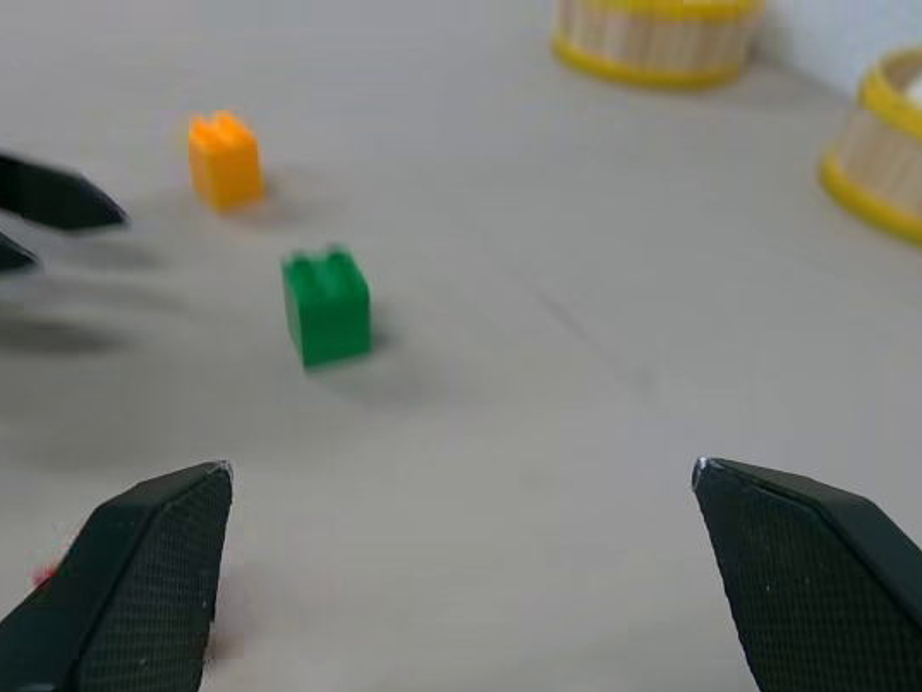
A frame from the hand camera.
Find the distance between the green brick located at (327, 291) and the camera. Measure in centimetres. 27.0
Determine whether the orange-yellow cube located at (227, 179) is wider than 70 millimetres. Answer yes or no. no
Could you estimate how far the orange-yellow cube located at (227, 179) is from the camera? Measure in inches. 14.2
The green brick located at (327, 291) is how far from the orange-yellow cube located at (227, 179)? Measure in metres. 0.134
